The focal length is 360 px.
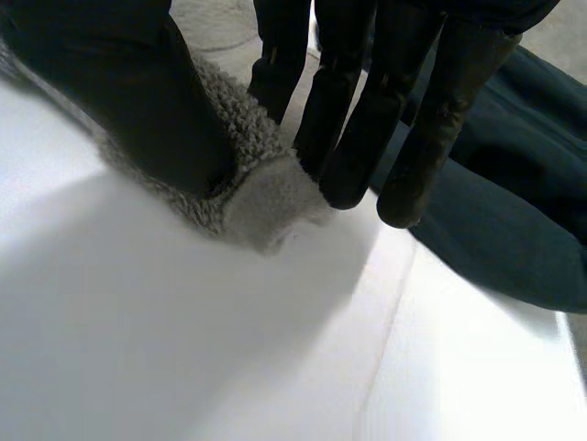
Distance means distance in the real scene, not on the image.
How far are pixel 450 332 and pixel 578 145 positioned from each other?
4.98 inches

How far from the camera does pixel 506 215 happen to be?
7.57 inches

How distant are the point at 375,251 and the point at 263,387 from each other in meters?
0.086

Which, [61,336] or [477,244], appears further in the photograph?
[477,244]

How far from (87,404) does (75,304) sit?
1.22 inches

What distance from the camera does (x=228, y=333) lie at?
0.136 m

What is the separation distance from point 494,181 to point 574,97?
64mm

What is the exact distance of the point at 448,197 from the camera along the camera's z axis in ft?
0.654

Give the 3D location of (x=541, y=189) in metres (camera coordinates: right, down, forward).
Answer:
(0.140, -0.015, 0.199)

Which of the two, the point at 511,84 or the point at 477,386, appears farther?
the point at 511,84

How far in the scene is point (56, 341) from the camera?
0.111 metres

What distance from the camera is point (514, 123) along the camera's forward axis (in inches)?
8.03

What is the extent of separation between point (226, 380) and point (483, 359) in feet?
0.446

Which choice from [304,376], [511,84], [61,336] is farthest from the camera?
[511,84]

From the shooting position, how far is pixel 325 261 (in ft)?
0.553

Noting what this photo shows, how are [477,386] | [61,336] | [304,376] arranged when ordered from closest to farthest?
[61,336] → [304,376] → [477,386]

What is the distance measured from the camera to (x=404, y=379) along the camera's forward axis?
160 mm

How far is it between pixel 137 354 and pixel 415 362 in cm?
12.1

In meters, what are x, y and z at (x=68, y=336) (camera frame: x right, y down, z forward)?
(-0.070, 0.038, 0.113)

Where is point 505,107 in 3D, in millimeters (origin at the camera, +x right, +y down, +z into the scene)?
(127, -65, 211)

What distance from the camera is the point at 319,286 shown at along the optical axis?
0.162m

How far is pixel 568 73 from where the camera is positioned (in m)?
0.514

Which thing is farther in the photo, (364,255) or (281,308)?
(364,255)
